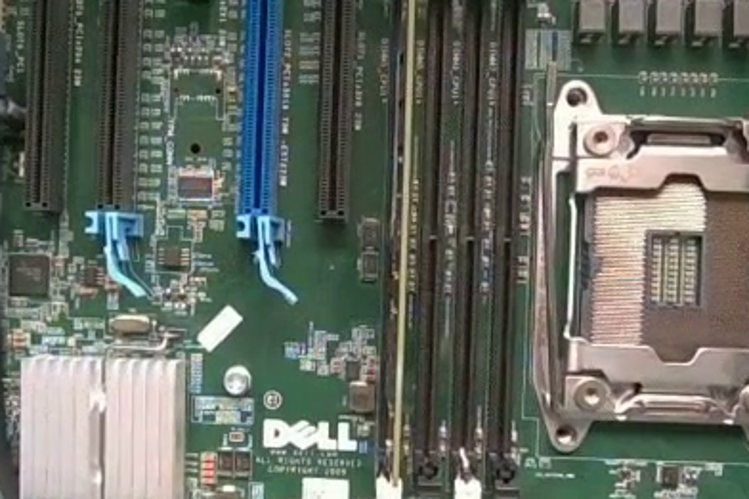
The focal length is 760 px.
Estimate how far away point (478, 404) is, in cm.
20.9
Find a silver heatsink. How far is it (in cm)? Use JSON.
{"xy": [104, 436], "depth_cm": 20.7}
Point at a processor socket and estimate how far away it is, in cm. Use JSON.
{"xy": [673, 260], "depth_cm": 20.7}
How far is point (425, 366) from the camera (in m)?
0.209
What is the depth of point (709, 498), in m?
0.210
